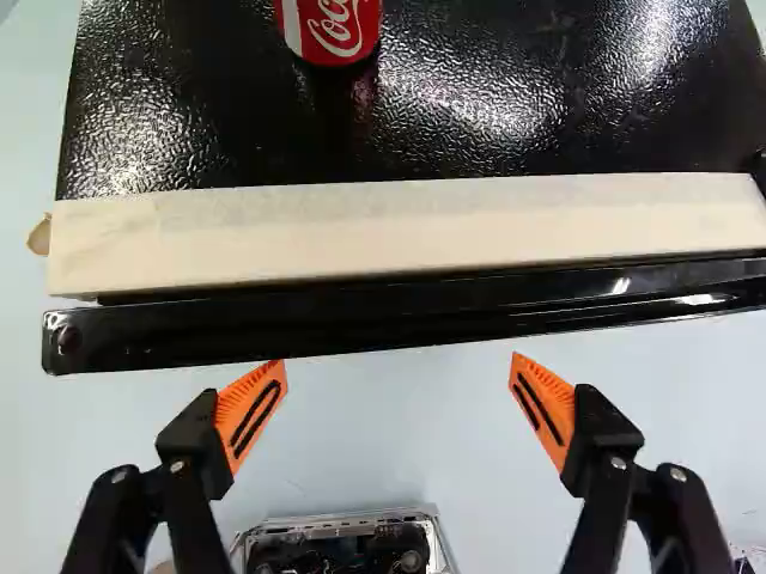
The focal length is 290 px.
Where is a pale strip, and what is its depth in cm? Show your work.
Location: (204, 238)
Edge pixels: (402, 182), (408, 271)
Size in the image = sqrt((408 - 402)^2 + (271 - 182)^2) = 89 px
True size: about 5.1 cm
Distance from the camera = focal length * true size / size in the image = 290 * 5.1 / 89 = 16.6 cm
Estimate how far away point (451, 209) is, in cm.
16.5
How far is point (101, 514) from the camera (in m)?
0.087
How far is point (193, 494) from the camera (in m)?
0.095
